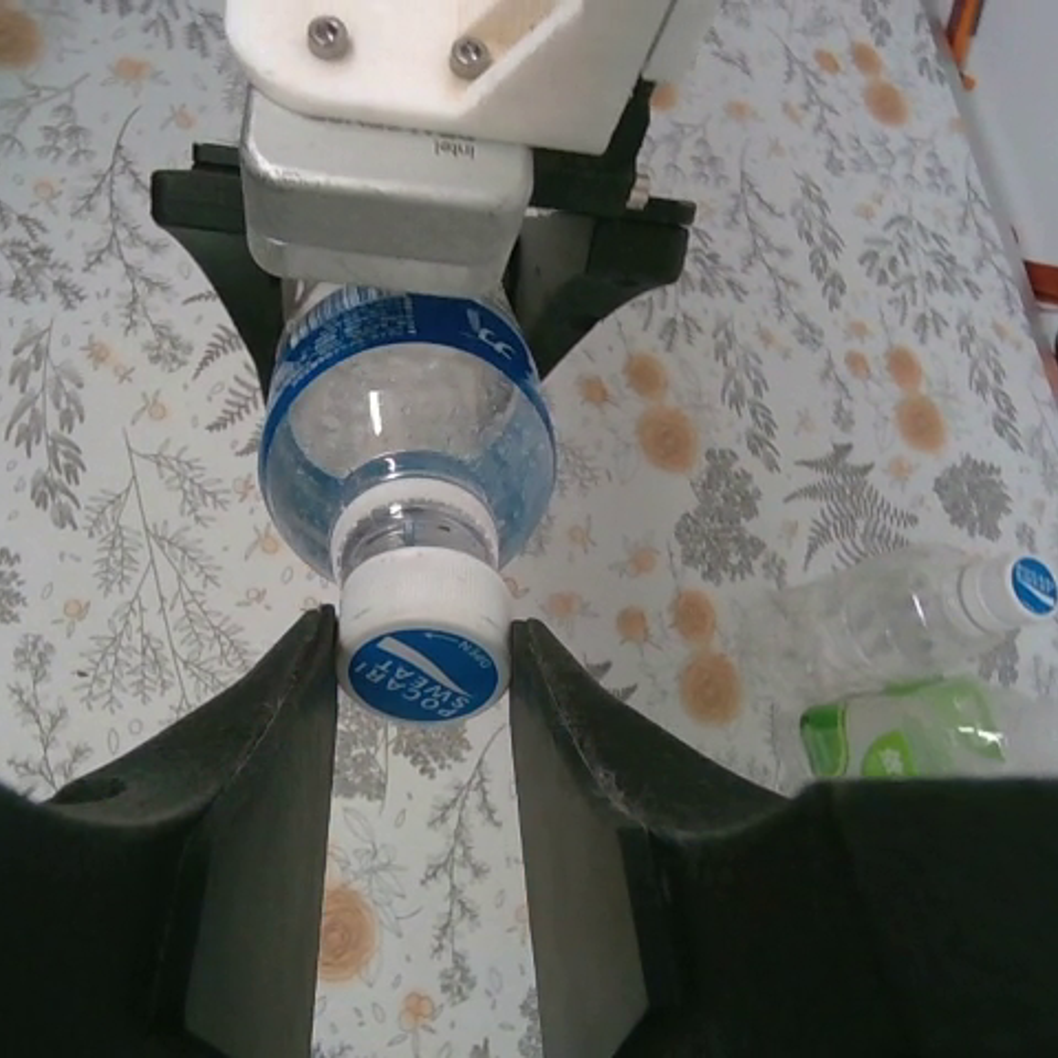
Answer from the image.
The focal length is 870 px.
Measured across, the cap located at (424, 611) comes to 1.0 inches.
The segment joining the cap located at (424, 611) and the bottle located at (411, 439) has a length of 1.8 inches.
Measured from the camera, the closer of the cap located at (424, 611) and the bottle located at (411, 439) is the cap.
